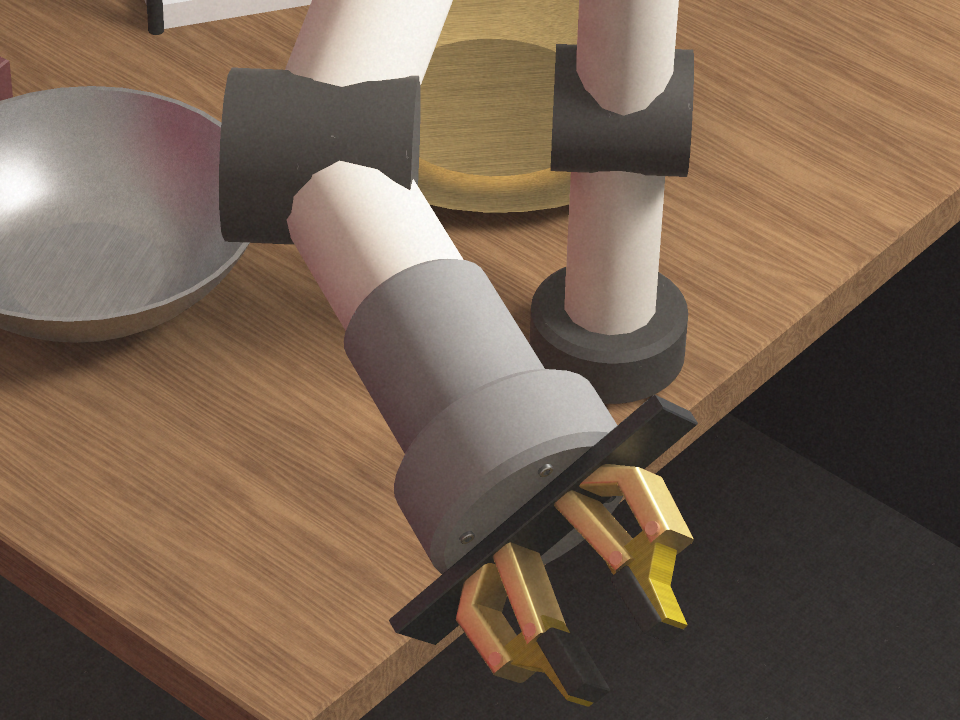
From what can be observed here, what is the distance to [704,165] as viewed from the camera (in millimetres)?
1777

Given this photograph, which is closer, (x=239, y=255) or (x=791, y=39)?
(x=239, y=255)

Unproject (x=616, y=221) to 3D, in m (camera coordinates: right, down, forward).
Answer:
(0.065, -0.066, 1.573)

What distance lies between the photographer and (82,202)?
1.73m

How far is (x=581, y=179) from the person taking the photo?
1.57 m

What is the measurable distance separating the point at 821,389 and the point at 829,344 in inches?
1.91

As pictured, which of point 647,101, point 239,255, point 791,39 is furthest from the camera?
point 791,39

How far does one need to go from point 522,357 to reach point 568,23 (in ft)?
2.65

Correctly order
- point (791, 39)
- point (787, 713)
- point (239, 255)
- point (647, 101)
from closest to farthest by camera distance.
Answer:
point (647, 101)
point (239, 255)
point (791, 39)
point (787, 713)

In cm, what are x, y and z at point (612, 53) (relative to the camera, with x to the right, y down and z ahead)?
(6.0, -13.9, 150.2)

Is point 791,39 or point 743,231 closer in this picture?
point 743,231

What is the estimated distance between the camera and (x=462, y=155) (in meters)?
1.77

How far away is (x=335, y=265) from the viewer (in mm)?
1096

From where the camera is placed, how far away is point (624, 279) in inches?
62.97

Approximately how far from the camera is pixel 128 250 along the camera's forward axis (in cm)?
171.0

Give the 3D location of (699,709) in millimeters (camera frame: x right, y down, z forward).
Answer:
(161, 256, 2422)

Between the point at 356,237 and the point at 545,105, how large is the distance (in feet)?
2.38

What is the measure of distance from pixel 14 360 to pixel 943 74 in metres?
0.55

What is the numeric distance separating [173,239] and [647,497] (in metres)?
0.73

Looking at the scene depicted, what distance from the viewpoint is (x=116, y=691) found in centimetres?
242.4

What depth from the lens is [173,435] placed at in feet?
5.30

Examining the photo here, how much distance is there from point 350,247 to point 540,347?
0.55 m
